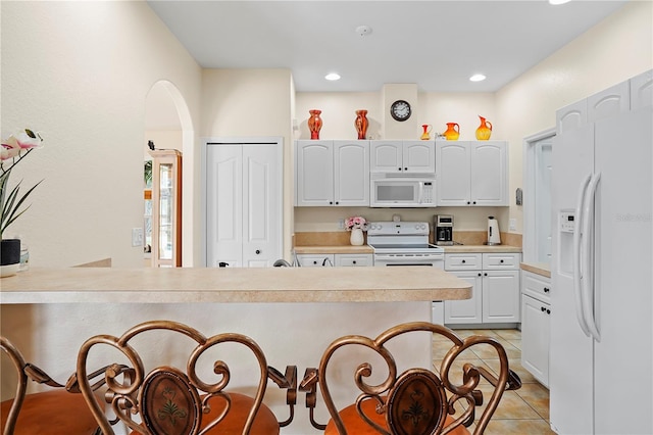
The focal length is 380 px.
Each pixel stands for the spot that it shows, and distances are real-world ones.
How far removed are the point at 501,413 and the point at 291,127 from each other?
304cm

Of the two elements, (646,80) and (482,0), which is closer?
(646,80)

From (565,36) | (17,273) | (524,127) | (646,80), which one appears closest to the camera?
(17,273)

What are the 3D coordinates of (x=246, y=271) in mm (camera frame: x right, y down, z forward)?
(-321, 214, 1514)

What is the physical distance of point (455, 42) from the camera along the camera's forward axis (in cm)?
331

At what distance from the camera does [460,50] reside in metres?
3.48

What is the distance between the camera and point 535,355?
2768 millimetres

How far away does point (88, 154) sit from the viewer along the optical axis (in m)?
2.03

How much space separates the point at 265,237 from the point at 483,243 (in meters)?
2.72

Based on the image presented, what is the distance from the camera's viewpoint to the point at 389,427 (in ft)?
3.07

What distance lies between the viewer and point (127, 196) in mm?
2432

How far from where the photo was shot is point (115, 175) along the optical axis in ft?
7.54

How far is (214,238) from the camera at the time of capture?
3.95 metres

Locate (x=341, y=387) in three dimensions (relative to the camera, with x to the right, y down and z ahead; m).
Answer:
(0.06, 0.64, 1.42)

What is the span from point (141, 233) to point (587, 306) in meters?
2.66

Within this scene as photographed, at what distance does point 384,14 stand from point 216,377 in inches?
106

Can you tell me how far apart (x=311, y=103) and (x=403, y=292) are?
3933mm

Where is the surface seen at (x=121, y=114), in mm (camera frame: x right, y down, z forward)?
(-1273, -638, 2354)

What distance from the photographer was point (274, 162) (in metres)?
3.93

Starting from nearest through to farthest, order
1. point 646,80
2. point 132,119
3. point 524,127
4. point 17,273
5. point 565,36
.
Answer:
point 17,273 → point 646,80 → point 132,119 → point 565,36 → point 524,127

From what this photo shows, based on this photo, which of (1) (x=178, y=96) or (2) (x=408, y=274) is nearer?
(2) (x=408, y=274)

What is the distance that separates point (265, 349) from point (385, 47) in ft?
9.63

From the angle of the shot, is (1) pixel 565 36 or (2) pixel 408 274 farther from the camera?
(1) pixel 565 36
